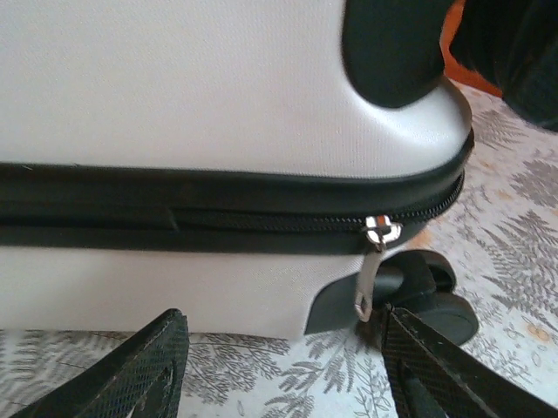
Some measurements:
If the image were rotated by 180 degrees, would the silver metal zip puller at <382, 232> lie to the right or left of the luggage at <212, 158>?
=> left
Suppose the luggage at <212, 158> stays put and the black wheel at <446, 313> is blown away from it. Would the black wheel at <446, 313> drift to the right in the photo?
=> yes
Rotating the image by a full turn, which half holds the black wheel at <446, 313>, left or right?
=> right
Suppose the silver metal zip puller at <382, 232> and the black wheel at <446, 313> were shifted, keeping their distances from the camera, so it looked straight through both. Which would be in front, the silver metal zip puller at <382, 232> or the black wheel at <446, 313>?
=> the silver metal zip puller
